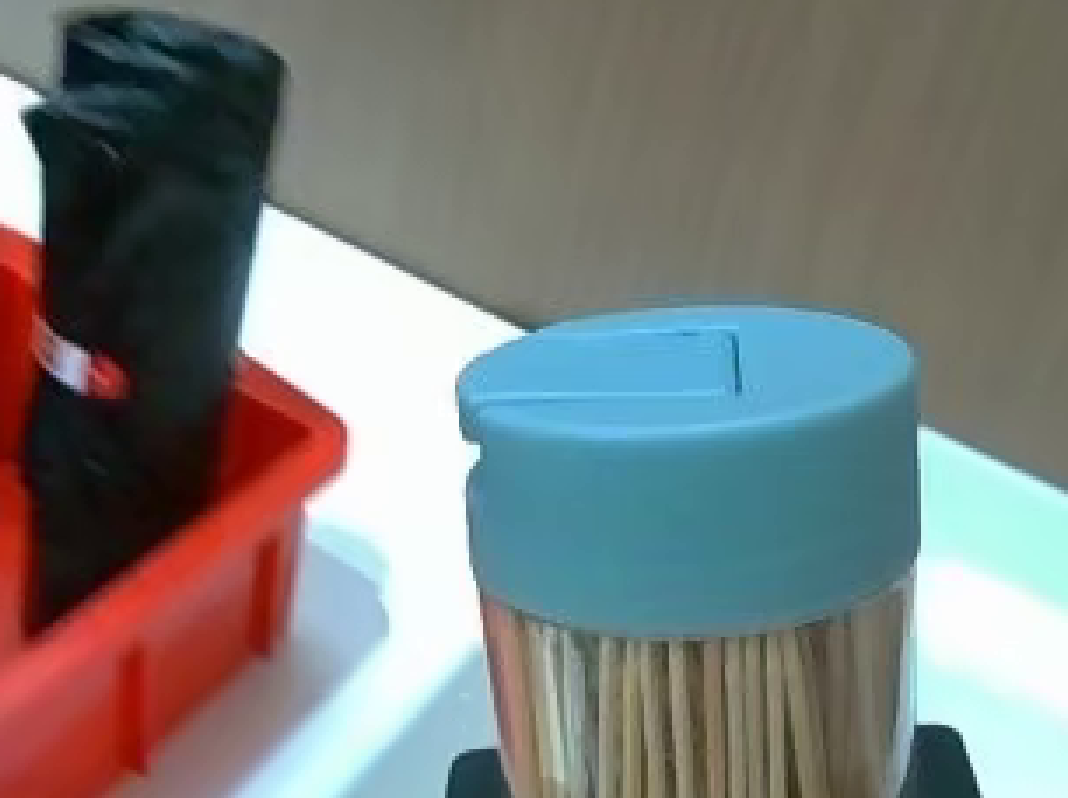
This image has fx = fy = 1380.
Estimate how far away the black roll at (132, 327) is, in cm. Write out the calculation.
Physical size ~ 4.3 cm
Edge pixels: (39, 311), (236, 345)
Size in pixels = sqrt((236 - 39)**2 + (345 - 311)**2) = 200 px
Distance from the camera = focal length * physical size / size in pixels = 1380 * 4.3 / 200 = 29.7 cm
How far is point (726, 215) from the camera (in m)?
0.471
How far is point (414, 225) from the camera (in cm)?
53.2
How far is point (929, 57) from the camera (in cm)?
41.5
